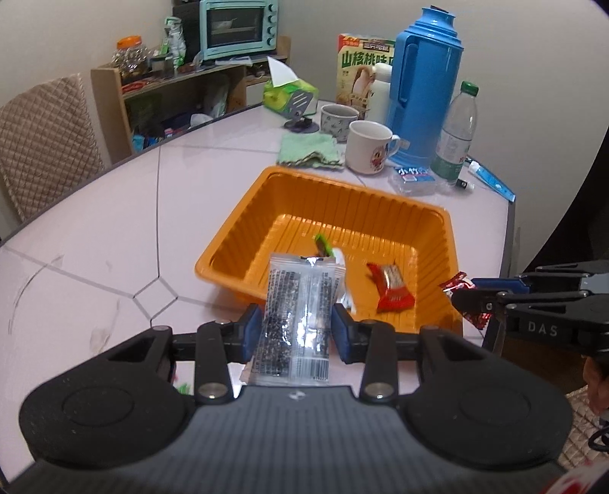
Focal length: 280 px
[request] camera to the spot at (198, 115) distance pls
Report lengths in meters. A rough figure will do. Leave out the unit.
[reply] 1.17
[request] Let me know the depth of the grey mug located at (339, 119). Report lengths in meters. A rough figure will do. Leave out the unit.
[reply] 0.57
[request] Is the blue thermos located at (424, 83) out past 0.3 meters from the camera? Answer yes or no.
[reply] Yes.
